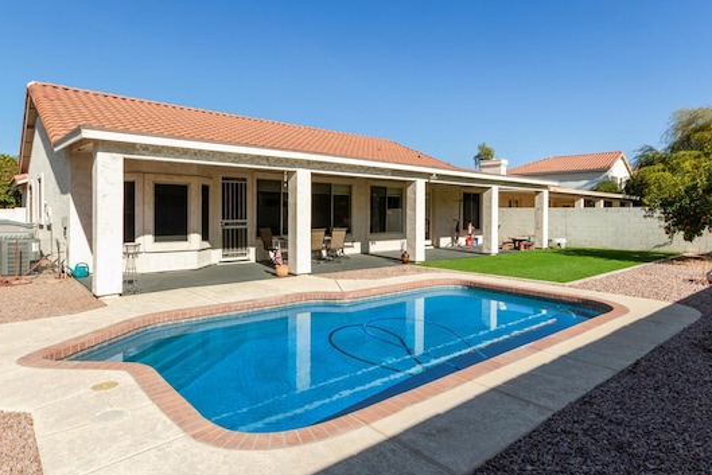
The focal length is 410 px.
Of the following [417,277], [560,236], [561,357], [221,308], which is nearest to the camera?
[561,357]

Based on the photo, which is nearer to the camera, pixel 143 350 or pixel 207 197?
pixel 143 350

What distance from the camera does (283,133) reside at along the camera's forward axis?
1708 cm

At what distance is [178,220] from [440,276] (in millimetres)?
8488

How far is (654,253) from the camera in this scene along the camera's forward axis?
64.7ft

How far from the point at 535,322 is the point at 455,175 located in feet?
31.0

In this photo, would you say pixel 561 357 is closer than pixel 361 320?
Yes

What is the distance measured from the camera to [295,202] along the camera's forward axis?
1227 centimetres

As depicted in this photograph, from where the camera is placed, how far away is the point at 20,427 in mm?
3667

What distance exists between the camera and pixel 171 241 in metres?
12.7

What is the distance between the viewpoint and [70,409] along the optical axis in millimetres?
3988

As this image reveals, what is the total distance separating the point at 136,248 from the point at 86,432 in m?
9.62

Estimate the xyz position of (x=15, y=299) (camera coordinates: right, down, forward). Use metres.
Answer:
(-7.45, 1.34, 8.75)

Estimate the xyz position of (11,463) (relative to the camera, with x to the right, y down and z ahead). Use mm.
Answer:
(-2653, 1736, 3128)

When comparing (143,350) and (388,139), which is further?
(388,139)

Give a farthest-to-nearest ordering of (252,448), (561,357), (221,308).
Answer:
(221,308), (561,357), (252,448)

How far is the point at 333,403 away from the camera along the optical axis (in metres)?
5.31

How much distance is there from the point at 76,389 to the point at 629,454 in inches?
212

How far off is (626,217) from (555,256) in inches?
241

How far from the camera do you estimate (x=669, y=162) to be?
31360mm

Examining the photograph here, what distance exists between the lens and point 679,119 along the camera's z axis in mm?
35233

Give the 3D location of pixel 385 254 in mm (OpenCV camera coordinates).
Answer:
(1331, 771, 18535)

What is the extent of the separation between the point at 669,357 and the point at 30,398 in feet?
25.9
